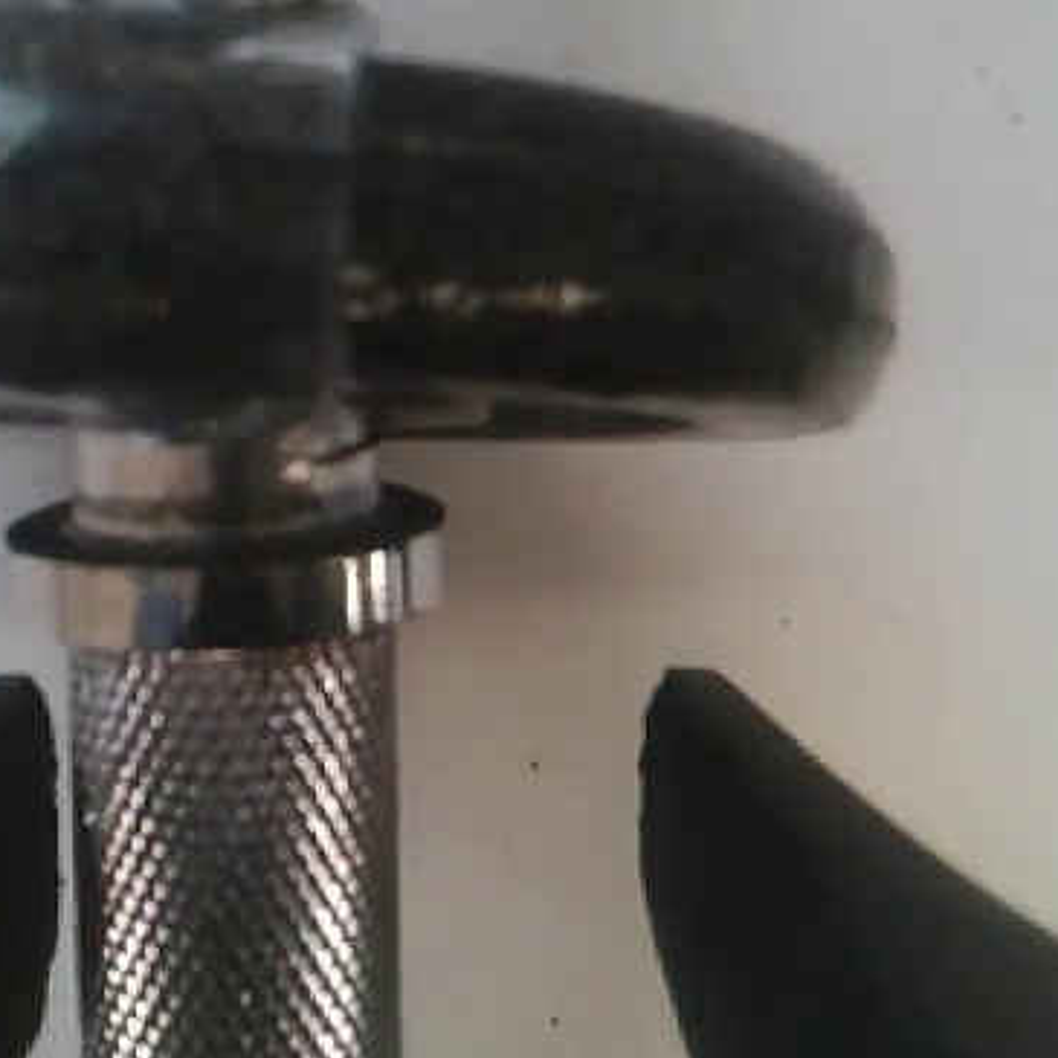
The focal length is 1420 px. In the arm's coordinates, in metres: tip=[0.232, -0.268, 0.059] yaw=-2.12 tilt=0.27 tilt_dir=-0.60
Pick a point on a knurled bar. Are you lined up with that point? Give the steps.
Knurled bar: at (233, 897)
Going straight down, the gripper lands at: (348, 776)
Offset right in the picture ≈ -0.008 m
Offset up in the picture ≈ 0.000 m
Picture right, in the arm's axes = (cos(yaw), sin(yaw)) = (cos(-2.12), sin(-2.12)) = (-0.522, -0.853)
Picture up, in the arm's axes = (-sin(yaw), cos(yaw)) = (0.853, -0.522)
Move = offset right * picture right + offset up * picture up = -0.008 * (-0.522, -0.853) + 0.000 * (0.853, -0.522) = (0.004, 0.007) m
Goal = tip + move = (0.232, -0.268) + (0.004, 0.007) = (0.236, -0.261) m
Length of the move = sqrt(0.004^2 + 0.007^2) = 0.008 m
Lined up (within 0.02 m)? 0.008 < 0.02, so yes
